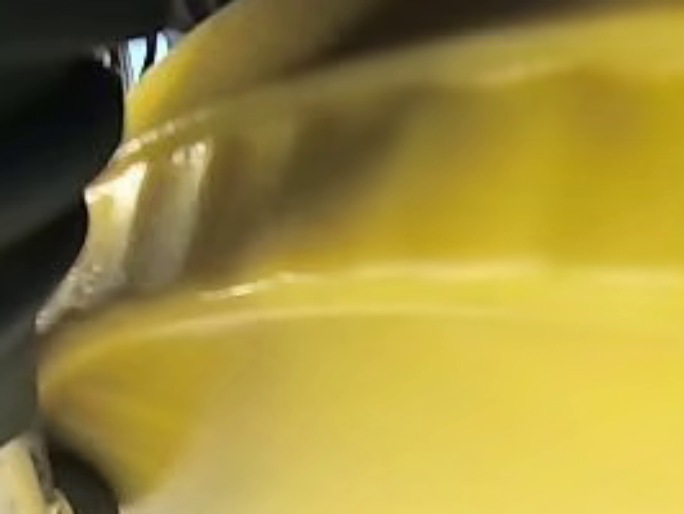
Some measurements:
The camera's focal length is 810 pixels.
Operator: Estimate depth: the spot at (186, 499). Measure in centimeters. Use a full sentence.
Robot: The z-distance from the camera to the spot at (186, 499) is 10.6 cm.
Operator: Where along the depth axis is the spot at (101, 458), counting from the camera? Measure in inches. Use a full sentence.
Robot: In camera coordinates, the spot at (101, 458) has a depth of 4.1 in.
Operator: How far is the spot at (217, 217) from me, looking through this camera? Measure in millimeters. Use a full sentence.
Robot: The distance from the camera to the spot at (217, 217) is 71 mm.
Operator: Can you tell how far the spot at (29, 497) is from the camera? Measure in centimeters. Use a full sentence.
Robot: The z-distance from the camera to the spot at (29, 497) is 8.3 cm.
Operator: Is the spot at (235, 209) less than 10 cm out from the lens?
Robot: Yes.
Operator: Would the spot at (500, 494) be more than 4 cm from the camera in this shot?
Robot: Yes.
